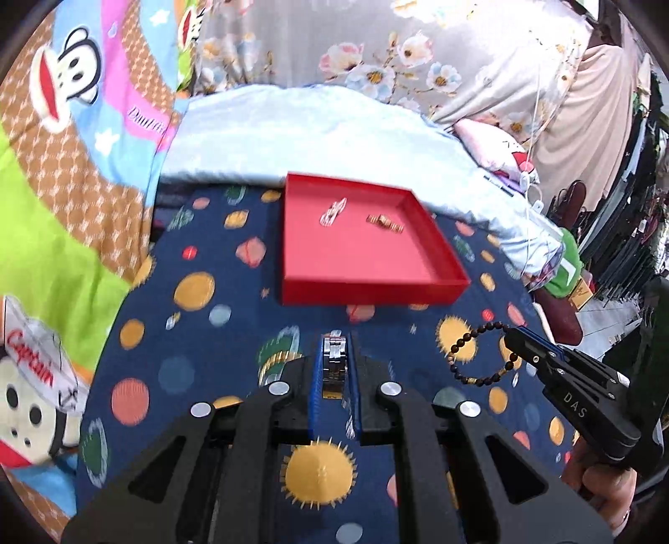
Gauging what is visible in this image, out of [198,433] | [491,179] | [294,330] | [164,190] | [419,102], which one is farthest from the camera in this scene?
[419,102]

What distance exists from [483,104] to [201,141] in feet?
3.955

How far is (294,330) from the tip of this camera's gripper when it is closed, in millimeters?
149

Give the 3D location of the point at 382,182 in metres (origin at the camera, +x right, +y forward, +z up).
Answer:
(0.097, 0.489, 0.179)

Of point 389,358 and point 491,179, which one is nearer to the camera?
point 389,358

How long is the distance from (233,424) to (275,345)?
0.631 feet

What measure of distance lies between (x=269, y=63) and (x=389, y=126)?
0.599 m

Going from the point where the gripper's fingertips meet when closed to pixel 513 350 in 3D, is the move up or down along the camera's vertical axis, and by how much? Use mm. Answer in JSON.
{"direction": "down", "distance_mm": 28}

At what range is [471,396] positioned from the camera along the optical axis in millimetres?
251

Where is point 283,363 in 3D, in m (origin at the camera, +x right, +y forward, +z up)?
(-0.051, 0.242, -0.091)

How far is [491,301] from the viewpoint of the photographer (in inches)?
14.66

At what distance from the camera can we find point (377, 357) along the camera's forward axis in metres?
0.269

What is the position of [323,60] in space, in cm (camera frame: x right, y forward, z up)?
(-4.7, 82.9, 90.4)

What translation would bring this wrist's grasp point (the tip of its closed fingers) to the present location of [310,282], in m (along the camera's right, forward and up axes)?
(-0.024, 0.131, 0.024)

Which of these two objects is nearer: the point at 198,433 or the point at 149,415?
the point at 198,433

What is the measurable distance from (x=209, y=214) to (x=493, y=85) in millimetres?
1295

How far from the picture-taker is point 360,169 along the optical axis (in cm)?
50.9

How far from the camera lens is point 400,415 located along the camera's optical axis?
0.213 feet

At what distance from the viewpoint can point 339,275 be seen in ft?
1.114

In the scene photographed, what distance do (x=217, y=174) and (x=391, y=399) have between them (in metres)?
0.451

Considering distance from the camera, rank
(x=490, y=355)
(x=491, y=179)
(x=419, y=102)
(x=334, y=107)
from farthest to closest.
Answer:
(x=419, y=102) > (x=334, y=107) > (x=491, y=179) > (x=490, y=355)

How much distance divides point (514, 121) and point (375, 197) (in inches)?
44.46

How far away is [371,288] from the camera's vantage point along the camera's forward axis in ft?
0.928

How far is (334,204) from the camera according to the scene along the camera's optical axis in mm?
436

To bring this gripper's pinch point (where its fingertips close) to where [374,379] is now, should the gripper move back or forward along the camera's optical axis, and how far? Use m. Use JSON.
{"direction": "back", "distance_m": 0.047}

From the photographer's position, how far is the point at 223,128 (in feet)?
1.699

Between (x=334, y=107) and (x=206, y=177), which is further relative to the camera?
(x=334, y=107)
